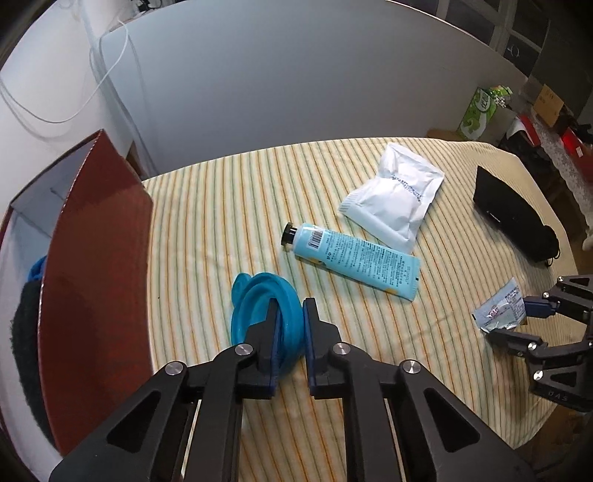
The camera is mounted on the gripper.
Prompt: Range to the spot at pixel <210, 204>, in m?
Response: 0.194m

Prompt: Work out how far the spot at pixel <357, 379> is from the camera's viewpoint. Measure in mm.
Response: 62mm

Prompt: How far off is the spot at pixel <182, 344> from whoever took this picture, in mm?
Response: 140mm

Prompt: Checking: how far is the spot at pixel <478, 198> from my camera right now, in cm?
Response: 17.7cm

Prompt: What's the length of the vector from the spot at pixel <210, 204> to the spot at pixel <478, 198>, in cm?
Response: 27.2cm

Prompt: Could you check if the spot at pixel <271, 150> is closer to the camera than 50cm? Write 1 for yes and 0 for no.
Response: 1

